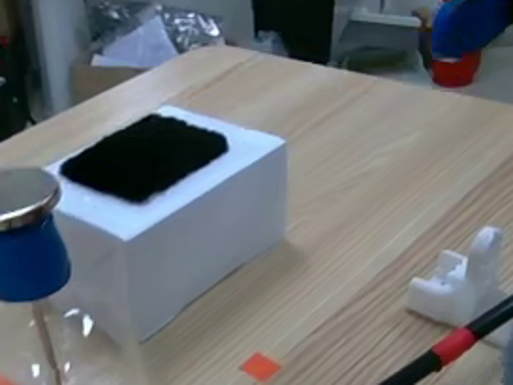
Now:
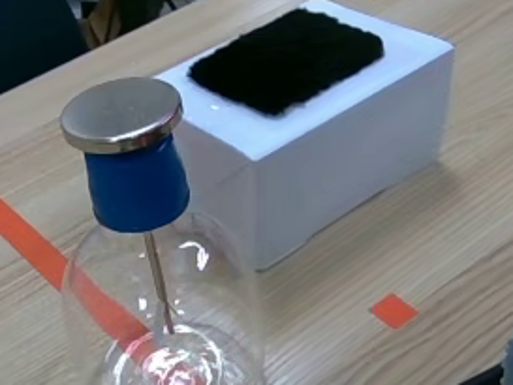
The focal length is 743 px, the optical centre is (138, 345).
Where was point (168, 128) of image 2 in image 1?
[48, 207]
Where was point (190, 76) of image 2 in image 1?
[62, 173]
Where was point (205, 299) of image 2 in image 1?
[93, 369]
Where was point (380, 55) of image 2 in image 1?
[225, 149]
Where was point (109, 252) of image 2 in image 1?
[0, 331]
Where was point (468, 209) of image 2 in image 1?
[315, 277]
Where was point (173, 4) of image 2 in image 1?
[35, 121]
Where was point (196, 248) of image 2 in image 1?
[81, 315]
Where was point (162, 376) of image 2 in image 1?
out of view
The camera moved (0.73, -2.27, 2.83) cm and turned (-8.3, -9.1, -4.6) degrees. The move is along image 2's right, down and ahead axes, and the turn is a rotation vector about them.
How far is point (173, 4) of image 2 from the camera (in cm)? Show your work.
Match in image 1: (35, 121)
Lens distortion: small
With the camera's turn undone = (35, 121) rotated by (8.3, 9.1, 4.6) degrees = (175, -4)
Disparity in y = -4 - 4 = -8 px, too small to triangulate
Estimated depth ~ 237.8 cm
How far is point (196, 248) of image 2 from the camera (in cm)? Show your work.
Match in image 1: (81, 315)
Lens distortion: small
With the camera's turn undone = (81, 315) rotated by (8.3, 9.1, 4.6) degrees = (206, 206)
Disparity in y = 206 - 248 = -42 px
Pixels from centre = 206 - 345 = -139 px
Depth = (focal length * move down - pixels from centre * move ahead) / disparity = (743 * (-2.27) - (-139) * 2.83) / (-42) = (-1686.61 - (-393.37)) / (-42) = -1293.24 / (-42) = 30.8 cm
